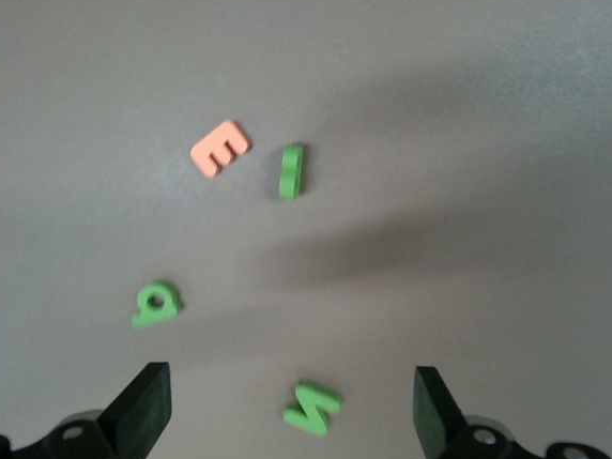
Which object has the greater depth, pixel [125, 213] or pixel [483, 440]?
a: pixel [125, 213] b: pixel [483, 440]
a: pixel [125, 213]
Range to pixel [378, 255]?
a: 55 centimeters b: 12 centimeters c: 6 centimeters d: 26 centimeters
d: 26 centimeters
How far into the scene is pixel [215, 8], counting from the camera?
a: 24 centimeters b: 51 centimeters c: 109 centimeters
a: 24 centimeters
